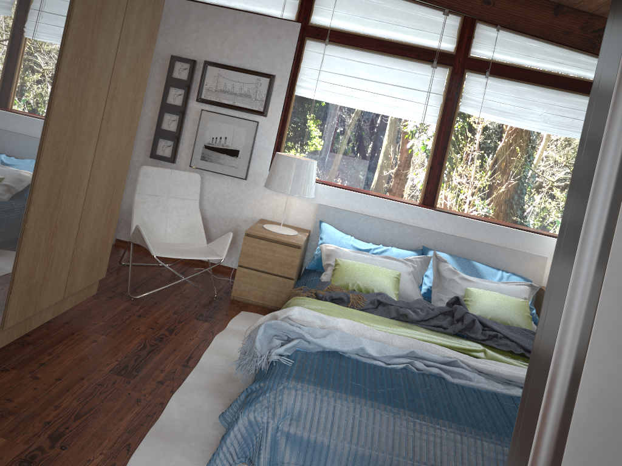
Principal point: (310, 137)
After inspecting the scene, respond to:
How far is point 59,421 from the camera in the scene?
6.82ft

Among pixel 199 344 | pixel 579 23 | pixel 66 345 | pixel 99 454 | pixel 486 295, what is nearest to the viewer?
pixel 99 454

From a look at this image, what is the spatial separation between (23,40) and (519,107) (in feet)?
12.1

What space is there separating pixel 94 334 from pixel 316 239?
6.41 ft

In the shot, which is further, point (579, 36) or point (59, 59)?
point (579, 36)

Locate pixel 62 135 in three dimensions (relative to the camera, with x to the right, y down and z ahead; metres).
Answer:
(-1.10, -0.01, 2.34)

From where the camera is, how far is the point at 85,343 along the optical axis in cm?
274

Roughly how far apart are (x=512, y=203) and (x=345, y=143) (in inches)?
57.8

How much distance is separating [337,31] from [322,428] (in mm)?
3244

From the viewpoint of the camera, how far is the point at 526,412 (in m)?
0.43

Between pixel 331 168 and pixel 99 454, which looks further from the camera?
pixel 331 168

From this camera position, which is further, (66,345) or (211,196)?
(211,196)

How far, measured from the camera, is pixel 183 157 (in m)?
4.54

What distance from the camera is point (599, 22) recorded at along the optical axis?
438cm

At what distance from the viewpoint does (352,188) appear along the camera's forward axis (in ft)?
14.8

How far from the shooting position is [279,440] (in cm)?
200

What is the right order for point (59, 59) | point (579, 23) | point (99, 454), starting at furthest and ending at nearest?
point (579, 23)
point (59, 59)
point (99, 454)

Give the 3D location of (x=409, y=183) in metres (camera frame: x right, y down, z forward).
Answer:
(0.83, 0.40, 4.49)

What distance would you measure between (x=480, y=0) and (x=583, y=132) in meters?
4.35

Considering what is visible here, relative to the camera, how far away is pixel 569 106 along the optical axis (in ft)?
14.2

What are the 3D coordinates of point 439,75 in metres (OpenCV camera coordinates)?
(1.08, -0.52, 4.44)

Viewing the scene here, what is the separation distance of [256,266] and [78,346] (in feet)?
4.54

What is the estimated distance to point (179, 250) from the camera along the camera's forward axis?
3.85 m
